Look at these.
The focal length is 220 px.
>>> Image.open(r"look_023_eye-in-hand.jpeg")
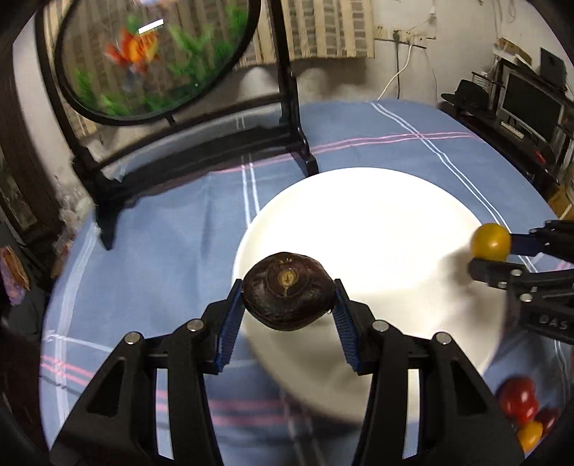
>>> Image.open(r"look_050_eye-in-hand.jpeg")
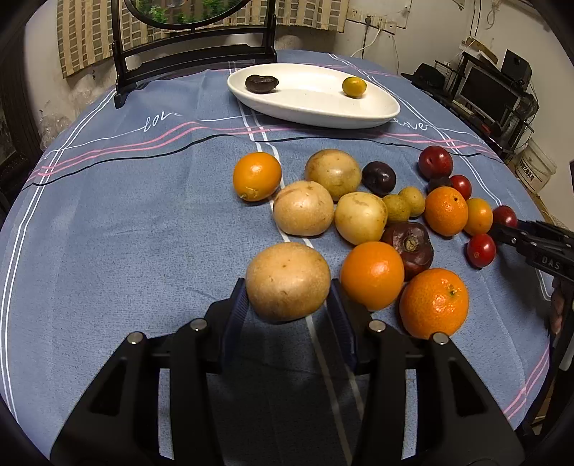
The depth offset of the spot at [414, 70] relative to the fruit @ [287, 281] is 901 mm.
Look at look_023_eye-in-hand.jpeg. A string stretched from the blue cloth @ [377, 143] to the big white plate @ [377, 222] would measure 174 mm.
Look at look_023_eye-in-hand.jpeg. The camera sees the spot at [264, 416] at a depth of 120 mm.
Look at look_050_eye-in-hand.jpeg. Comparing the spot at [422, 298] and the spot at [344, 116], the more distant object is the spot at [344, 116].
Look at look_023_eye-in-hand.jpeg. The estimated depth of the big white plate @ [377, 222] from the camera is 223 mm.
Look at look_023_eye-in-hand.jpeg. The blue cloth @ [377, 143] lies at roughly 323 mm from the camera.
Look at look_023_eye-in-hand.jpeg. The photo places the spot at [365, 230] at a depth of 220 mm.
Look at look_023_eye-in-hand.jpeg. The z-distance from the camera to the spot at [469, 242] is 176 mm.
